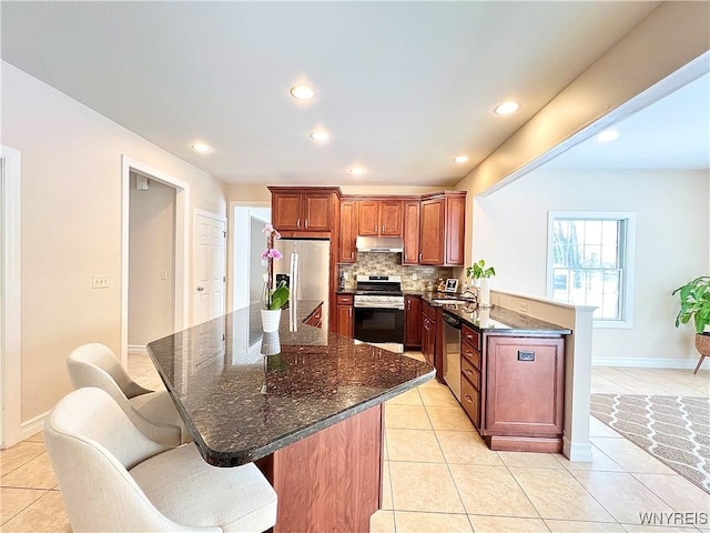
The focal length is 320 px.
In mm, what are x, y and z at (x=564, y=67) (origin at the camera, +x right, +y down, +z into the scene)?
(1276, -1215, 1944)

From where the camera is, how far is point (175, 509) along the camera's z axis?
2.64 ft

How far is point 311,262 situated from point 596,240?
395 centimetres

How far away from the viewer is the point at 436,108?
2545mm

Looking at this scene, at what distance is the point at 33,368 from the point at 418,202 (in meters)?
4.47

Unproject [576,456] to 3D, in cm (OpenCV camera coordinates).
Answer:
(150, 129, 216)

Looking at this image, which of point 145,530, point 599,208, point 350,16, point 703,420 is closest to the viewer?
point 145,530

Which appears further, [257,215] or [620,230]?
[257,215]

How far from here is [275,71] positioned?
82.0 inches

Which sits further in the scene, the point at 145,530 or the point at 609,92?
the point at 609,92

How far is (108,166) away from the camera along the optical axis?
2.89m

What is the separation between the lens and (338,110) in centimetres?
261

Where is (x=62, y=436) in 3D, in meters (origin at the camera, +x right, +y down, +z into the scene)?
(-0.62, 0.36, 0.68)

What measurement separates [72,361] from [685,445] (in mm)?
3809

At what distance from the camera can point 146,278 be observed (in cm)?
428

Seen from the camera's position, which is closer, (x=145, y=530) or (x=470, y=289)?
(x=145, y=530)

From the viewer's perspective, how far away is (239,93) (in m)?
2.38

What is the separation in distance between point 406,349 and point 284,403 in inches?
149

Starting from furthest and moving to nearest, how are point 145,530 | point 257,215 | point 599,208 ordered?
point 257,215, point 599,208, point 145,530

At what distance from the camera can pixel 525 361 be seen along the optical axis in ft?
7.39

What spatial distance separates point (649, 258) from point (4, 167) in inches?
259

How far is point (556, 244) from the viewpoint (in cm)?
440

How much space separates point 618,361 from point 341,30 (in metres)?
5.06
